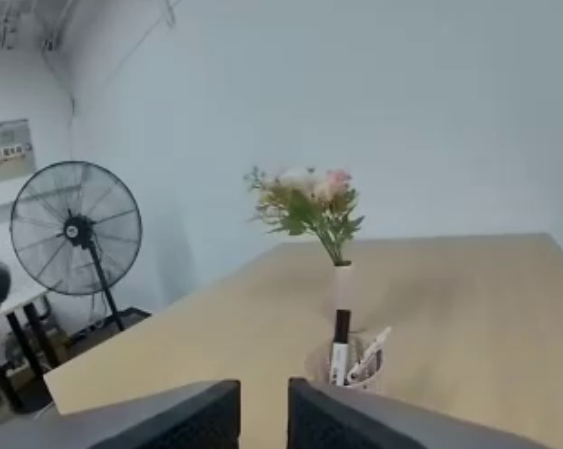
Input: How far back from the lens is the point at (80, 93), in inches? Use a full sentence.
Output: The estimated depth of the point at (80, 93) from the camera is 81.7 in.
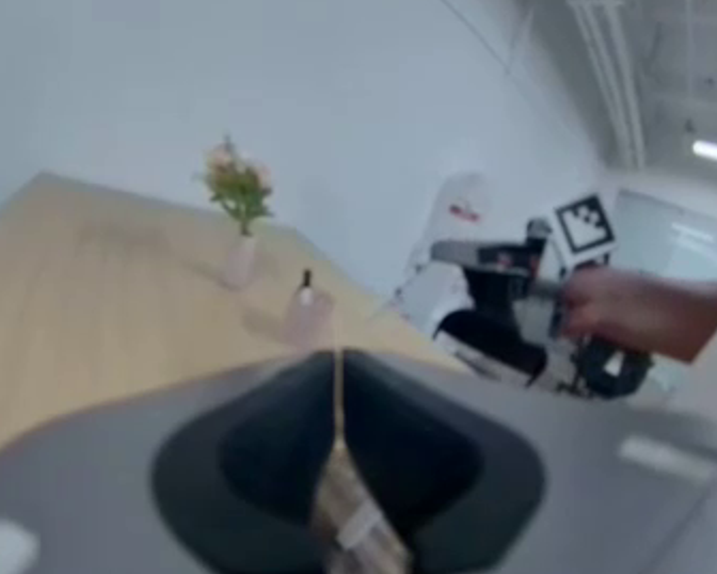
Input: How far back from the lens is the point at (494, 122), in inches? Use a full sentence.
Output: The estimated depth of the point at (494, 122) from the camera is 77.9 in.
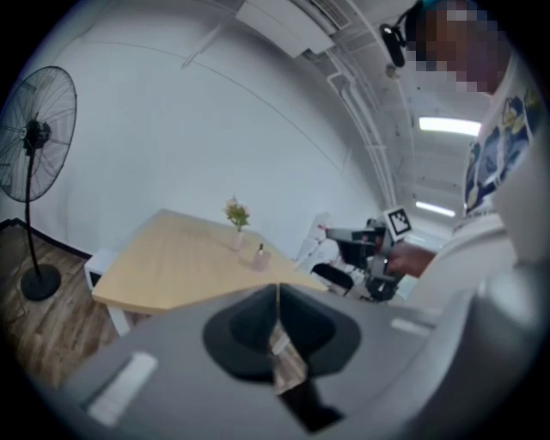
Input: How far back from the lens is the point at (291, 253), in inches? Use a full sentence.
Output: The estimated depth of the point at (291, 253) from the camera is 77.2 in.
